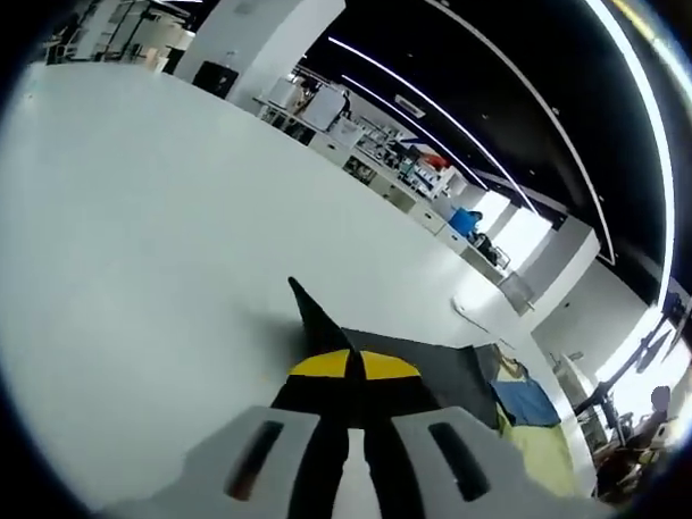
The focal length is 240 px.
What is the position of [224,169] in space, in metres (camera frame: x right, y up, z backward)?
(-0.190, 0.137, -0.319)

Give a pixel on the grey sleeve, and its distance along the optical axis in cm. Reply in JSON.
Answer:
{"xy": [431, 365], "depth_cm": 25.2}

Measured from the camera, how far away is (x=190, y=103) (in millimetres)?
485

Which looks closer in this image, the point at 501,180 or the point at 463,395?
the point at 463,395

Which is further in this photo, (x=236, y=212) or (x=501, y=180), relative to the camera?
(x=501, y=180)

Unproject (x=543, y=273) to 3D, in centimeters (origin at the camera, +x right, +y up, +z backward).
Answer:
(356.9, -28.9, -324.3)

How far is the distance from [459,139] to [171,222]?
6688 millimetres

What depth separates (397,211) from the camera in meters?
0.88

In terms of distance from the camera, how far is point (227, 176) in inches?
12.21

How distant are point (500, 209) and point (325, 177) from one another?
662.7cm

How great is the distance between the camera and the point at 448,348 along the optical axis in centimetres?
30.7

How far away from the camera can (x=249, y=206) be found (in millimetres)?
288

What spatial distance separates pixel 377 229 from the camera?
540mm

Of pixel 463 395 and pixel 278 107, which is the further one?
pixel 278 107

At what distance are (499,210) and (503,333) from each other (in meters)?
6.45

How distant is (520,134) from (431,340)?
4190mm

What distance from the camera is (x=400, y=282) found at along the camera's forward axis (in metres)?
0.39

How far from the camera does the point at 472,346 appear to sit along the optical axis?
0.33 m

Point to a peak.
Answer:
(298,296)
